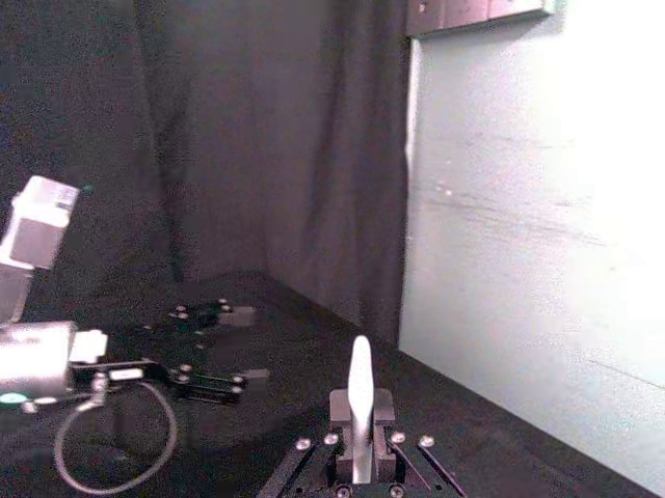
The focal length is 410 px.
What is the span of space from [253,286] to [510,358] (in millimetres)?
517

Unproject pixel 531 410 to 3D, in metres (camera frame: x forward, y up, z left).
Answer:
(0.766, -0.303, -0.377)

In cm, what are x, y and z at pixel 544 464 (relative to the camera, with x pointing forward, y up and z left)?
(38.3, -20.3, -20.2)

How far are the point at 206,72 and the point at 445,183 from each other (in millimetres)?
500

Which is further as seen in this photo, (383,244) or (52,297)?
(383,244)

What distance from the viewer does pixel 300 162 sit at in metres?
0.841

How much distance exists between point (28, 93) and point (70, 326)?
0.474 m

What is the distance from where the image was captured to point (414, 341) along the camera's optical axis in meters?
0.974

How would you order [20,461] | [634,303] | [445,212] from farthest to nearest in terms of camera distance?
[445,212]
[634,303]
[20,461]

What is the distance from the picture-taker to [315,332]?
0.626 meters

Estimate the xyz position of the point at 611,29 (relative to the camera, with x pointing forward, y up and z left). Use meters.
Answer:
(0.576, 0.313, -0.397)

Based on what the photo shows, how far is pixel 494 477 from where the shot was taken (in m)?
0.373

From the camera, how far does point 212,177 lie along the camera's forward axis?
2.568 ft

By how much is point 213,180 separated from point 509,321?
0.625 metres

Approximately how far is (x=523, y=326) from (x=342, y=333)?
1.189 ft

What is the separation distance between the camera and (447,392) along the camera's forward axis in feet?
1.593

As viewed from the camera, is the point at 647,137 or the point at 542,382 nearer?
the point at 647,137

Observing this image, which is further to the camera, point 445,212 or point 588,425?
point 445,212

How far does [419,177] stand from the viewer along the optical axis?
0.886 m

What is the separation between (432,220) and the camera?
0.877 metres

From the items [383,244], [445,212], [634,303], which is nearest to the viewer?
[634,303]

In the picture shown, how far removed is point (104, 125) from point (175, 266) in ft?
0.930

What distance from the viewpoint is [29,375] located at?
0.295 metres
